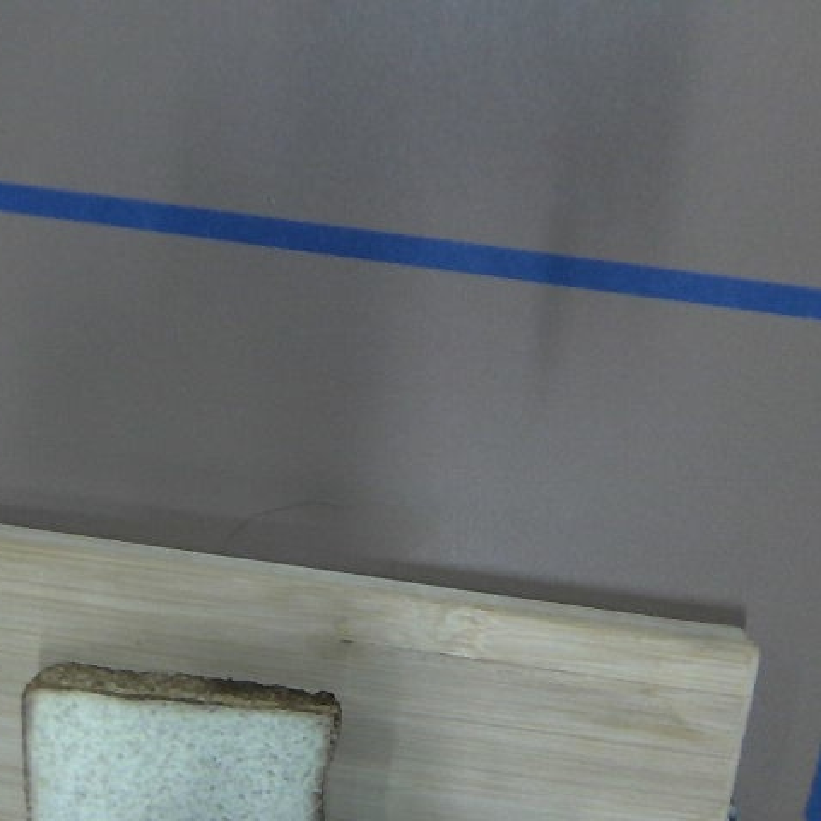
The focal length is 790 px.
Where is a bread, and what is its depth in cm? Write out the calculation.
Location: (122, 744)
Endpoints: (24, 742), (334, 742)
Size in pixels = 334 - 24 = 310 px
Actual size: about 10.6 cm
Depth = focal length * actual size / size in pixels = 790 * 10.6 / 310 = 27.0 cm
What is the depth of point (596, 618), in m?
0.270
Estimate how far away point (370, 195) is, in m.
0.268
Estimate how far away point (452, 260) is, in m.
0.269
